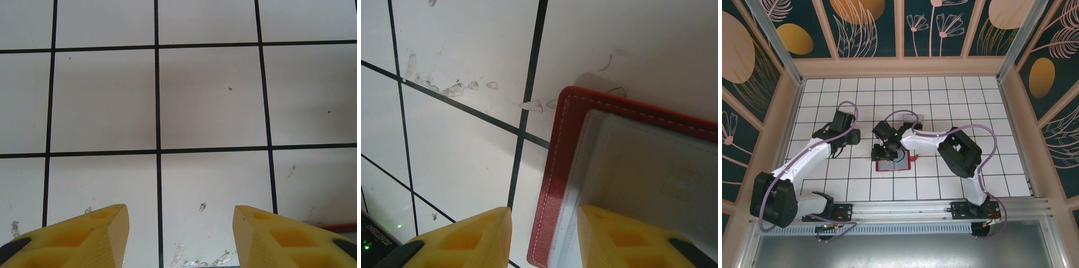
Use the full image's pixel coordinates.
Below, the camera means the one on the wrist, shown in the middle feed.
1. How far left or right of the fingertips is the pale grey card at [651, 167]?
0.037 m right
